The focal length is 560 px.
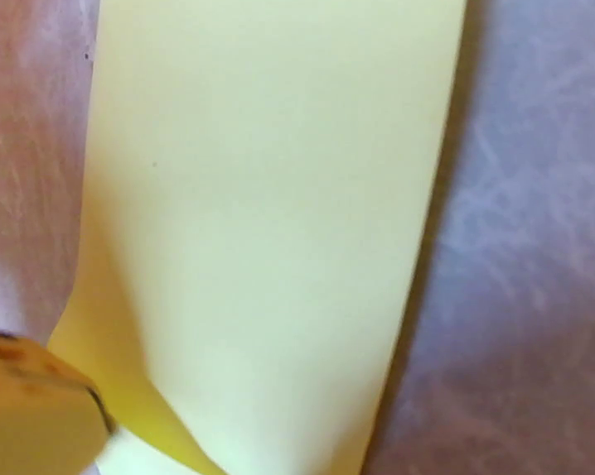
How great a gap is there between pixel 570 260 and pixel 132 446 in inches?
4.40

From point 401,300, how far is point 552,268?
0.022 meters

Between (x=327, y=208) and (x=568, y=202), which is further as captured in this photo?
(x=327, y=208)

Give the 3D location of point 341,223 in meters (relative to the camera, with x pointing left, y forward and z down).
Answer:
(-0.006, 0.079, -0.002)

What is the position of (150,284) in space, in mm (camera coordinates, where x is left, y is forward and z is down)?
(31, 115, 10)

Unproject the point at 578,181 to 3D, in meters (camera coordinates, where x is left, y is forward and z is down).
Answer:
(-0.031, 0.055, -0.006)

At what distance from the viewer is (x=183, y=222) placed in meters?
0.105

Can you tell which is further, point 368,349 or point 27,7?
point 27,7

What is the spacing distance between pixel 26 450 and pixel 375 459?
6.7 cm

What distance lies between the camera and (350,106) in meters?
0.076

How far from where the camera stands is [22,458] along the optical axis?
92 millimetres

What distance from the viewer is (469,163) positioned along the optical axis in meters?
0.065

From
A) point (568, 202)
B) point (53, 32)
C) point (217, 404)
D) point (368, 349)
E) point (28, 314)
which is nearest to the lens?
point (568, 202)

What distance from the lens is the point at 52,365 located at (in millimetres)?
117

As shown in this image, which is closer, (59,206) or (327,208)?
(327,208)

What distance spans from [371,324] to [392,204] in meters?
0.017

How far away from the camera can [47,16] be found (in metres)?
0.154

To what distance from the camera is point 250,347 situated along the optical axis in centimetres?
9.4

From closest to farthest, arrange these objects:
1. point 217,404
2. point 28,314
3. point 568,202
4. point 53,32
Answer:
point 568,202 → point 217,404 → point 53,32 → point 28,314

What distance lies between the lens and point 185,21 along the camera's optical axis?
102 millimetres

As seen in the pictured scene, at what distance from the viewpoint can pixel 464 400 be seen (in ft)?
0.220

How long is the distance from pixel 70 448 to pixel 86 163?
0.071 metres
